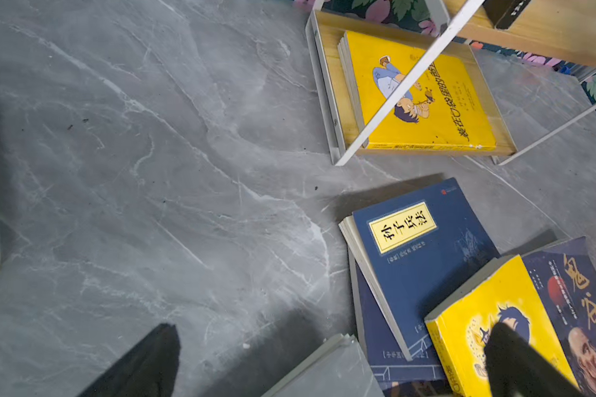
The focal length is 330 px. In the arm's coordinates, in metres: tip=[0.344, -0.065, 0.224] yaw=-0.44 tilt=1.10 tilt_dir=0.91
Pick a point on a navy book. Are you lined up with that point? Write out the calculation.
Navy book: pixel (388, 362)
Going straight down, the gripper lands at: (225, 374)
Offset right in the picture ≈ 0.130 m
Offset up in the picture ≈ 0.007 m
Picture right, in the arm's axes = (cos(yaw), sin(yaw)) = (cos(-0.44), sin(-0.44)) = (0.905, -0.426)
Picture up, in the arm's axes = (-sin(yaw), cos(yaw)) = (0.426, 0.905)
Move = offset right · picture right + offset up · picture up = 0.130 · (0.905, -0.426) + 0.007 · (0.426, 0.905) = (0.121, -0.049) m
Target = tip + move = (0.344, -0.065) + (0.121, -0.049) = (0.465, -0.114) m
Length of the move = √(0.121² + (-0.049)²) = 0.131 m
Lined up (within 0.02 m)? 0.131 ≥ 0.02, so no
